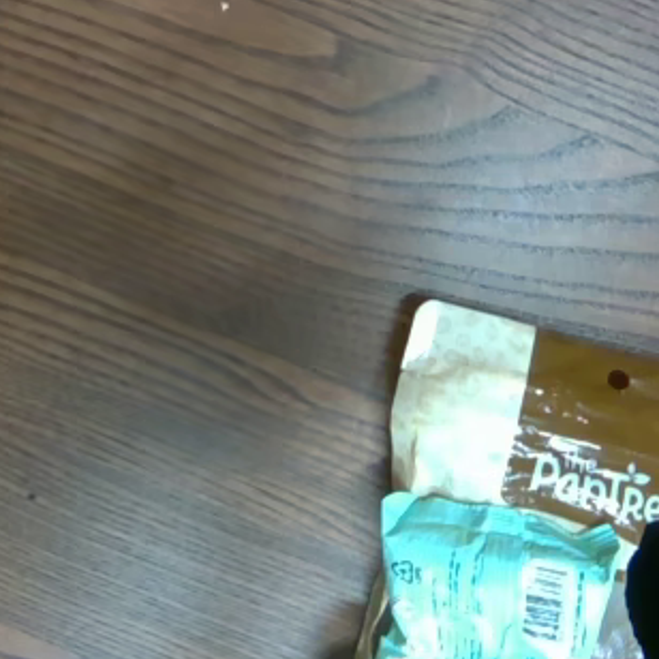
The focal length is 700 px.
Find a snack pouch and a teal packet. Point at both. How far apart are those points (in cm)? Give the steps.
Snack pouch: pixel (565, 426), depth ≈ 24.3 cm
Teal packet: pixel (499, 580), depth ≈ 23.6 cm
Difference across the image ≈ 5.7 cm
Depth difference = 24.3 - 23.6 = 0.7 cm
Straight-line distance = sqrt(difference across the image^2 + depth difference^2) = sqrt(5.7^2 + 0.7^2) = 5.7 cm
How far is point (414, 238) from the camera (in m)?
0.266
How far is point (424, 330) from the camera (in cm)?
25.3
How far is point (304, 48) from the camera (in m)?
0.257
